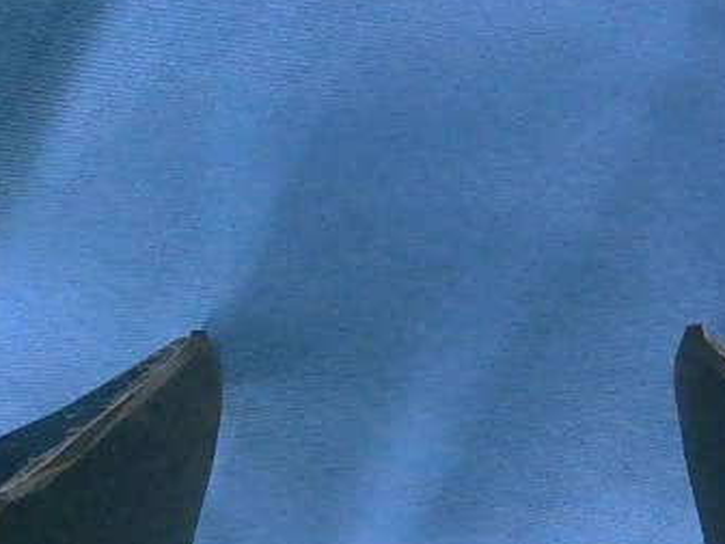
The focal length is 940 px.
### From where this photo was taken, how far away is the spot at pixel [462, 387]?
The camera is separated from the spot at pixel [462, 387] by 162 mm.

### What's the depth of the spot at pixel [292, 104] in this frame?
The picture puts the spot at pixel [292, 104] at a depth of 147 mm.

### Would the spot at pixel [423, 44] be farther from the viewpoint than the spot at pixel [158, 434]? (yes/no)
Yes.

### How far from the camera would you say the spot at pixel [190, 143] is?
In camera coordinates, the spot at pixel [190, 143] has a depth of 148 mm.

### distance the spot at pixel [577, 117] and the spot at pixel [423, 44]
Between the spot at pixel [577, 117] and the spot at pixel [423, 44], the distance is 28 mm.

